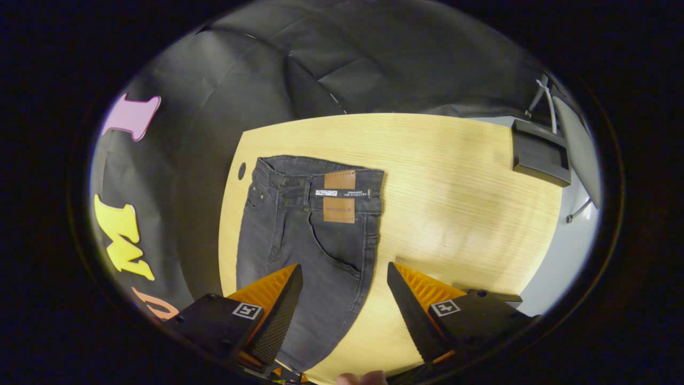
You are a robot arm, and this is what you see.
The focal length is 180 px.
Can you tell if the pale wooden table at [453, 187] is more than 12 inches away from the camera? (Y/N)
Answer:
N
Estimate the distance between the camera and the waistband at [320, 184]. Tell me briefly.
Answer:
Close to 8.7 inches.
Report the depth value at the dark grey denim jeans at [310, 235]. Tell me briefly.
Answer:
About 8.7 inches.
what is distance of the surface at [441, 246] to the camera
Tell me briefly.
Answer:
5.3 inches, roughly.
